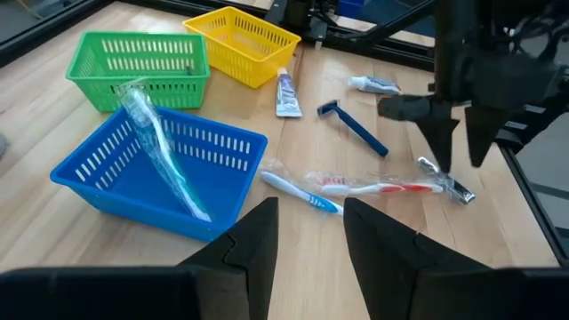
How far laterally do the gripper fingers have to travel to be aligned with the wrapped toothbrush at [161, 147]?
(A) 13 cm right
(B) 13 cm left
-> B
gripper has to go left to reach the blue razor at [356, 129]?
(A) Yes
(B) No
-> B
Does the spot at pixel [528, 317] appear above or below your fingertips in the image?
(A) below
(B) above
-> A
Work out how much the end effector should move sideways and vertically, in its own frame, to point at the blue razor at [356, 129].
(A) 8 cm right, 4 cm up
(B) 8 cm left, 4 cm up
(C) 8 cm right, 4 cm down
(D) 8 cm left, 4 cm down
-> C
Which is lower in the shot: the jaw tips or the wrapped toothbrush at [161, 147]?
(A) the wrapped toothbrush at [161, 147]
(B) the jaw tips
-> B
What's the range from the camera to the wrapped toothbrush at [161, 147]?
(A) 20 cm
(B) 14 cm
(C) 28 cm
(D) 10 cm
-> C
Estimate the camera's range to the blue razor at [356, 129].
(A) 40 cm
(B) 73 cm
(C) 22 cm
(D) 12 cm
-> A
